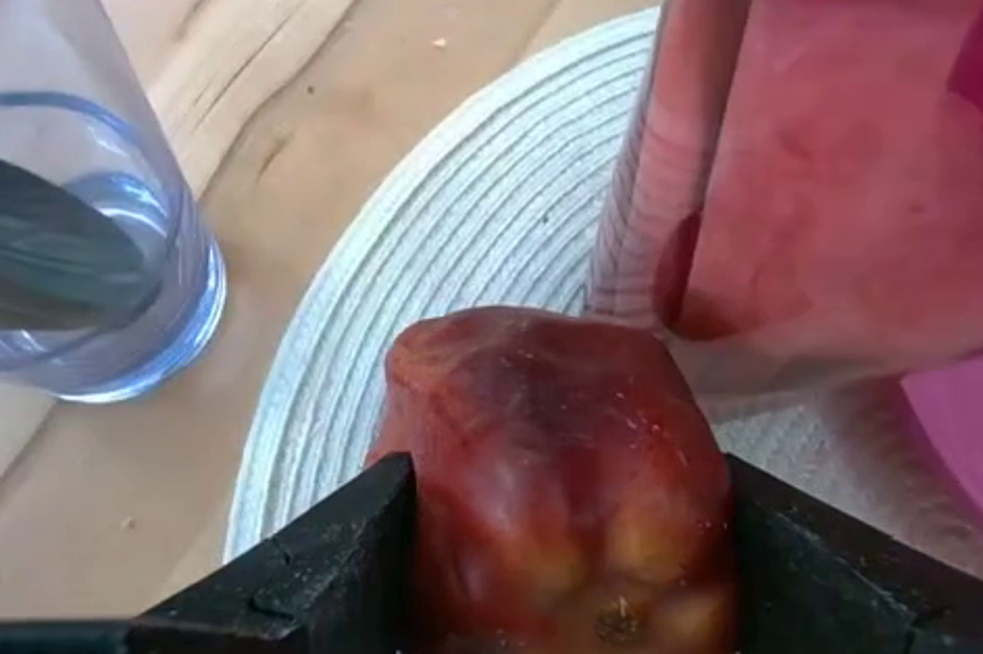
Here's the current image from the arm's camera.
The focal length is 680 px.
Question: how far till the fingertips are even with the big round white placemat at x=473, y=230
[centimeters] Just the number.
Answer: 9.7

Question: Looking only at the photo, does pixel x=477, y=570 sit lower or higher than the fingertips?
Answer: Lower.

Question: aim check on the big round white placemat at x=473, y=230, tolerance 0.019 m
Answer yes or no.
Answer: No.

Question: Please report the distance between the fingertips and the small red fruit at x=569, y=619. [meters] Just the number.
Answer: 0.033

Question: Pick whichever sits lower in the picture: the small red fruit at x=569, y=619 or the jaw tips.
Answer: The small red fruit at x=569, y=619.

